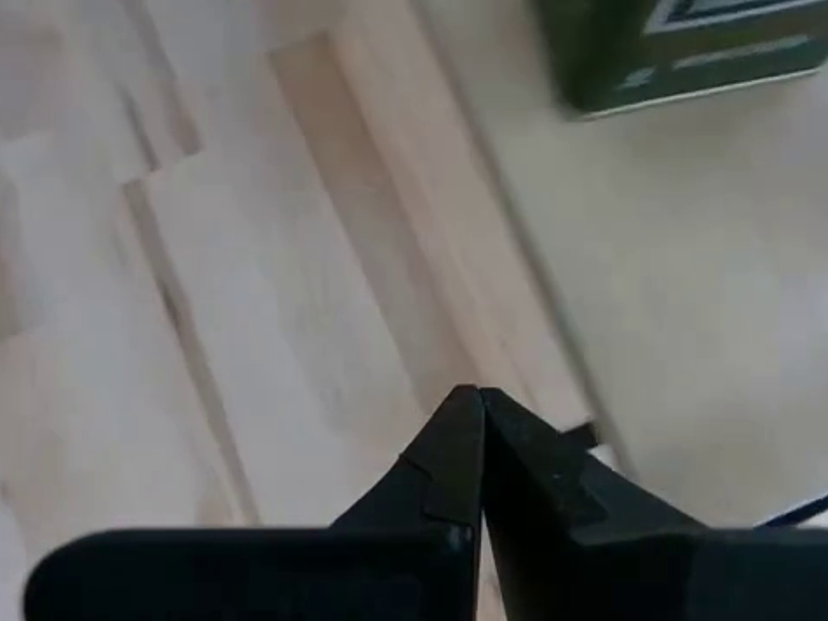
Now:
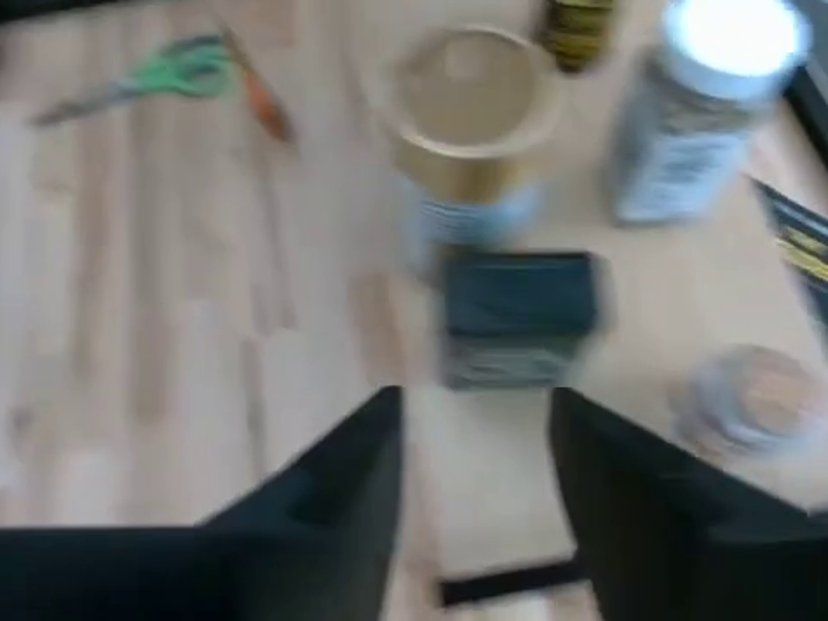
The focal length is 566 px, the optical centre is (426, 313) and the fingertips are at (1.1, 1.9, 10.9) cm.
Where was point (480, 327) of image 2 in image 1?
out of view
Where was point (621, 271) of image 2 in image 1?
out of view
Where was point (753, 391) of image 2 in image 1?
out of view
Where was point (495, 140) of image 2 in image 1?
out of view
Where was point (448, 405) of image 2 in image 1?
[569, 142]
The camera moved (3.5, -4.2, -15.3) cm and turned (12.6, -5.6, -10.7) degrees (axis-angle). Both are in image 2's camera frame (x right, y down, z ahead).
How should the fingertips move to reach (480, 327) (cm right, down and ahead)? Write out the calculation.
Match in image 1: out of view, so can't triangulate
Depth by eye ≈ 18.9 cm
Right of the camera = (x - centre x) × depth / focal length = (480 - 426) × 18.9 / 566 = 1.8 cm
Down from the camera = (y - centre y) × depth / focal length = (327 - 313) × 18.9 / 566 = 0.5 cm
Offset = (right, down, depth) - fingertips = (1.8, 0.5, 18.9) - (1.1, 1.9, 10.9) = (0.7, -1.4, 8.0) cm
Between the fingers? no
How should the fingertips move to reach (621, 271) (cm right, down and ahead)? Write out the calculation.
Match in image 1: out of view, so can't triangulate
Depth by eye ≈ 28.0 cm
Right of the camera = (x - centre x) × depth / focal length = (621 - 426) × 28.0 / 566 = 9.6 cm
Down from the camera = (y - centre y) × depth / focal length = (271 - 313) × 28.0 / 566 = -2.1 cm
Offset = (right, down, depth) - fingertips = (9.6, -2.1, 28.0) - (1.1, 1.9, 10.9) = (8.5, -4.0, 17.1) cm
Between the fingers? no
